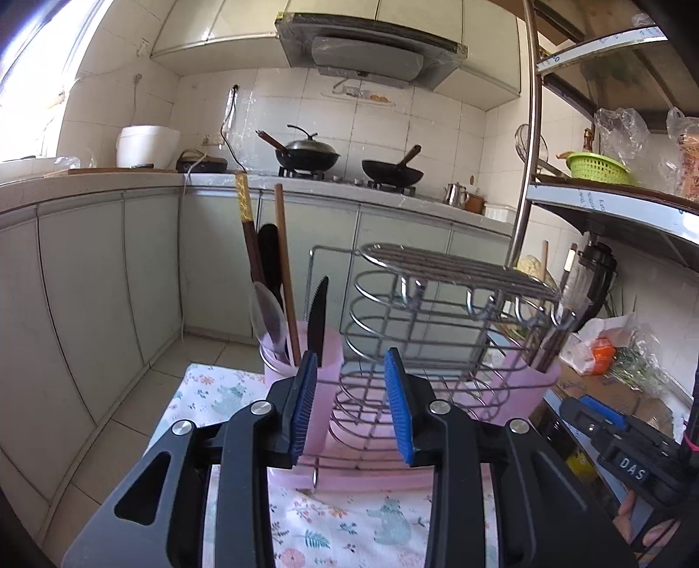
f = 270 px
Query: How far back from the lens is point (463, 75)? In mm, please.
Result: 962 mm, roughly.
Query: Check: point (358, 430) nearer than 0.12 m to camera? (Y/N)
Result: N
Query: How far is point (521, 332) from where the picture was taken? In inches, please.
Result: I'd say 21.7 in.
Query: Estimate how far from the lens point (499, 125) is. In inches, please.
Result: It's about 46.8 in away.
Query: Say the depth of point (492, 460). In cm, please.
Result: Its depth is about 6.1 cm.
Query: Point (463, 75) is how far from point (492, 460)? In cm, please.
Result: I get 156.2 cm.
